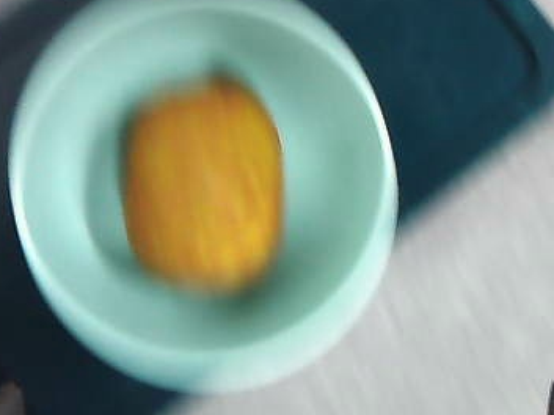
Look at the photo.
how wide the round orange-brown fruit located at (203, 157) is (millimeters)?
55
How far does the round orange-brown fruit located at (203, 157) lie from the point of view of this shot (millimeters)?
240
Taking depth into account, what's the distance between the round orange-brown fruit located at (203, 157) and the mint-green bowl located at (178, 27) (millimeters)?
47
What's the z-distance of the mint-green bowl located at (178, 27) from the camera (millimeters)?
247
